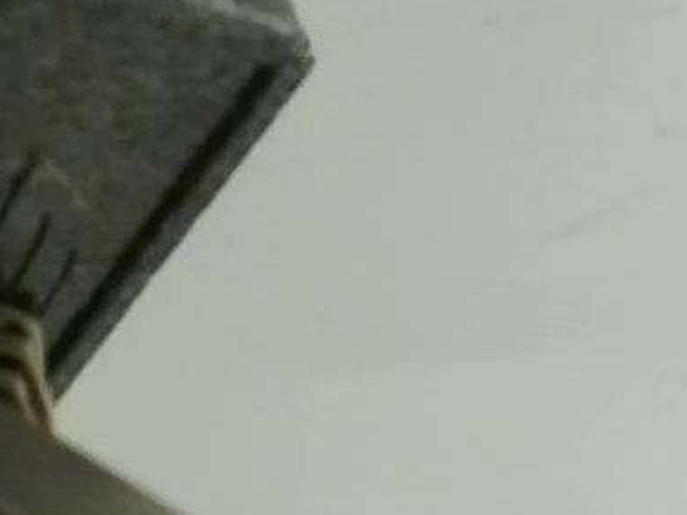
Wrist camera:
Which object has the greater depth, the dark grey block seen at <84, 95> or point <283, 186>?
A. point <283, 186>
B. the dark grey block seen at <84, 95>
A.
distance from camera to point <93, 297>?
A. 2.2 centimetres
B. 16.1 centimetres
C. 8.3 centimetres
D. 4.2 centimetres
B.
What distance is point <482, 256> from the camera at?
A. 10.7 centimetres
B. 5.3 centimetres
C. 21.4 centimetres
C.
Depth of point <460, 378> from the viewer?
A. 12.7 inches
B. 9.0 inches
B.
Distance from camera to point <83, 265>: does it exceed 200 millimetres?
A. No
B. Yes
A.
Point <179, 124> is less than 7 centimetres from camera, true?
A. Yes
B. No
B.
